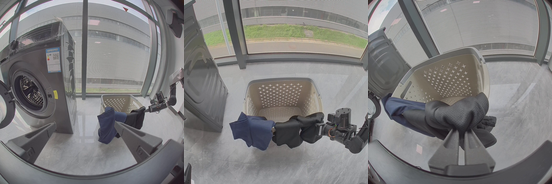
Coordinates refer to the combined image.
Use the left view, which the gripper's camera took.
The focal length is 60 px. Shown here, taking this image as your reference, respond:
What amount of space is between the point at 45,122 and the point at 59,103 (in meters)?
0.306

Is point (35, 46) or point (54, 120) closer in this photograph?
point (35, 46)

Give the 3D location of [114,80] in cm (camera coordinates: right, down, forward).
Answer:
(44.2, -22.6, 119.8)

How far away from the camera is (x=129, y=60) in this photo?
104.1 centimetres

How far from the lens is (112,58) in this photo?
0.994 metres

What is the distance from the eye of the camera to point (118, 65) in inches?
42.00

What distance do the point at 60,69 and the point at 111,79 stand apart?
1.073 m

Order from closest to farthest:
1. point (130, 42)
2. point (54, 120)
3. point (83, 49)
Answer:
point (54, 120) → point (83, 49) → point (130, 42)

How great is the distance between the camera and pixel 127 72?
115.3 cm

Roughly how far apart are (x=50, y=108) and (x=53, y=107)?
0.034 m

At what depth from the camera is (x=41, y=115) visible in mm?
384

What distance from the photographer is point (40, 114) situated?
379mm

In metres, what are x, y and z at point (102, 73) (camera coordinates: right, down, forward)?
(0.188, -0.341, 1.098)

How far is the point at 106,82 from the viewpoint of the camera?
119.6 centimetres

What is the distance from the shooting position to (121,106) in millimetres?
716

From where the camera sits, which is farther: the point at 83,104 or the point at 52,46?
the point at 83,104

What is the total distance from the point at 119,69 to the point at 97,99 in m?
0.704

